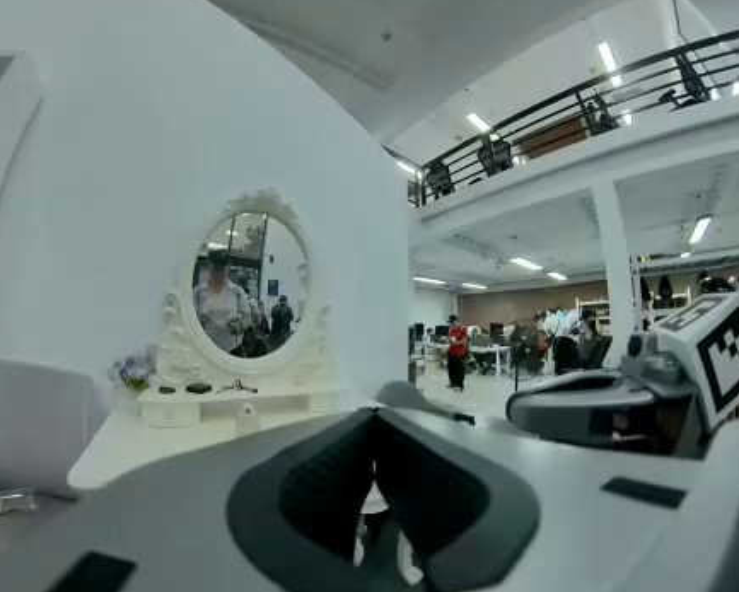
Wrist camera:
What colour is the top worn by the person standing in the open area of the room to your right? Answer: Red
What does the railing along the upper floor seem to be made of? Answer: Dark painted metal
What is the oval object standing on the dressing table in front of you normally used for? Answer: It is a mirror, used for looking at your own reflection.
How far apart are the spot at 304,116 and the spot at 424,297 in real space, point to point (inches)? Reply in plain English. Answer: The distance of the spot at 304,116 from the spot at 424,297 is about 172.8 inches.
What depth would a depth sensor at the camera report for the spot at 244,418 (inches)? Reply in plain English. Answer: The spot at 244,418 appears at a camera distance of 24.9 inches.
What's the distance between the spot at 381,367 and the spot at 244,418 (inches)? Reply in plain English. Answer: The distance from the spot at 381,367 to the spot at 244,418 is 29.1 inches.
